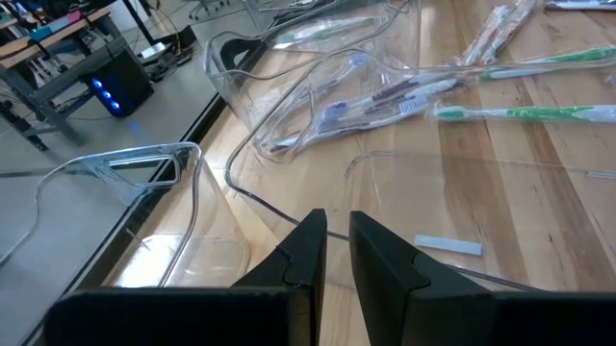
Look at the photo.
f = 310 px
Input: Give me the depth of the surface at (108, 84). A rough figure will do. Tell me briefly.
Output: About 3.1 m from the camera.
Input: how far is it the surface at (586, 184) to the surface at (155, 54)
A rough figure will do. Tell me briefly.
Output: Estimated: 4.7 m.
Input: What's the distance from my viewpoint to the surface at (586, 184)? A rough figure will do. Answer in a sentence.
Output: It's 0.2 m away.
Input: Estimate the camera's range to the surface at (482, 249). A rough figure will do. Tell me briefly.
Output: 0.2 m, roughly.
Input: Find the depth of the surface at (158, 34). A rough figure will do. Answer in a sentence.
Output: It's 4.5 m away.
Input: the depth at the surface at (155, 54)? A rough figure will do. Tell me briefly.
Output: Roughly 4.0 m from the viewpoint.
